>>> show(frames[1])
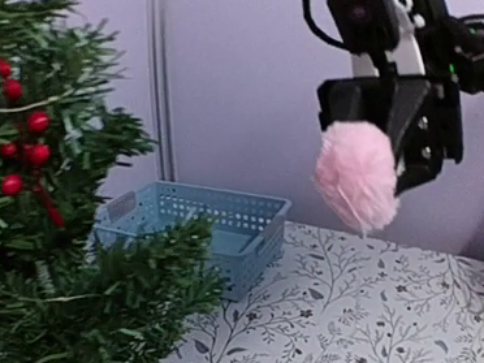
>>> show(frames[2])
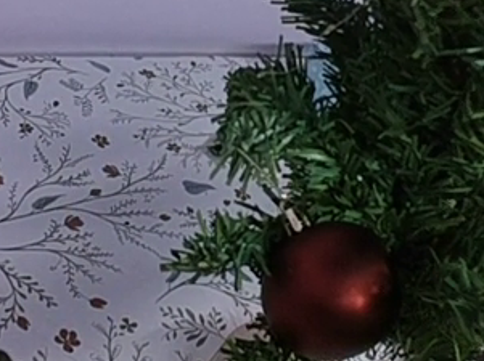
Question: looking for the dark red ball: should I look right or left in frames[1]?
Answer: left

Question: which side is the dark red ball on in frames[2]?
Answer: right

